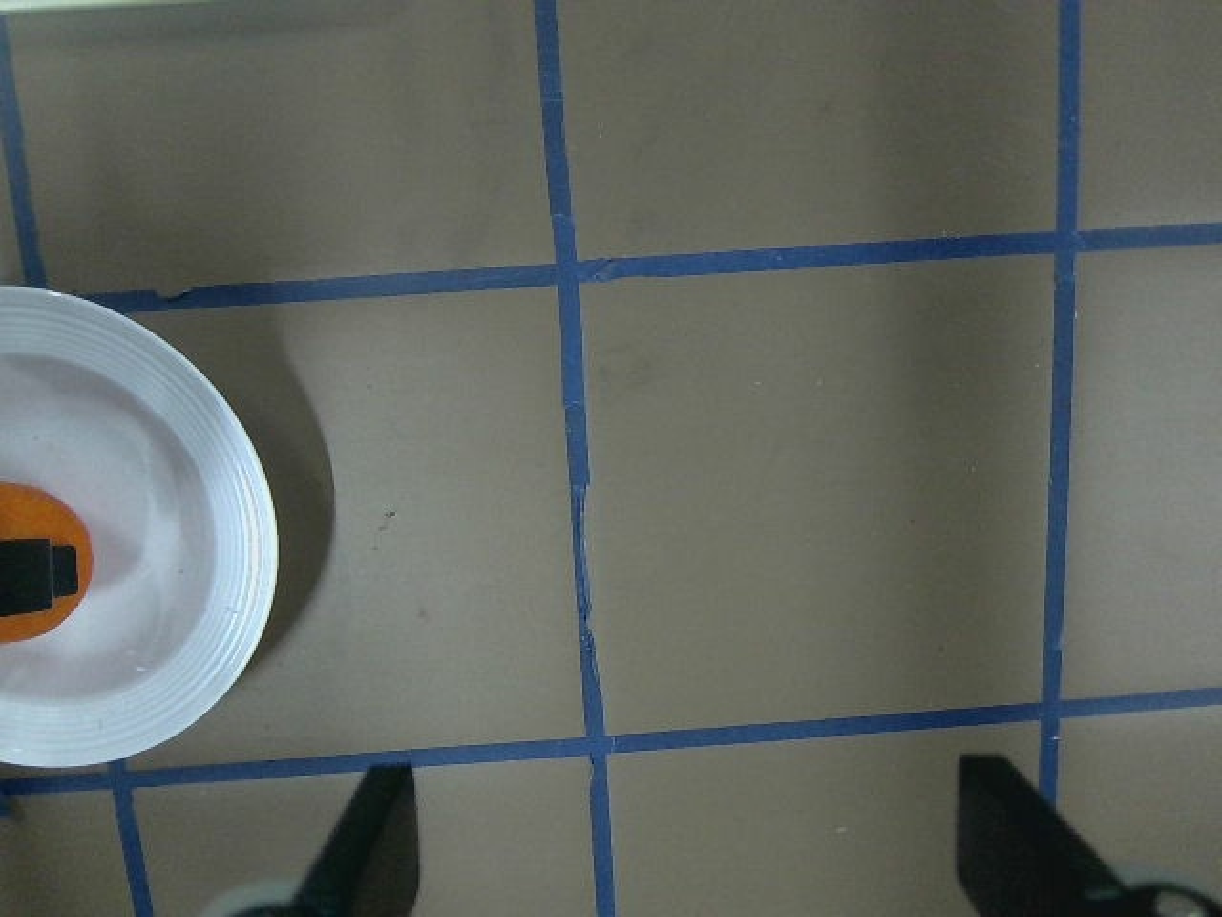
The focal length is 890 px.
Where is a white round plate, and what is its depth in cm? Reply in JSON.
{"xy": [111, 425], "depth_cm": 41.4}
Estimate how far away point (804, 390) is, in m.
0.433
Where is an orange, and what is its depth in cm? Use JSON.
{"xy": [31, 514], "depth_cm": 40.0}
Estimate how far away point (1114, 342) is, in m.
0.434
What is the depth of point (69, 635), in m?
0.429
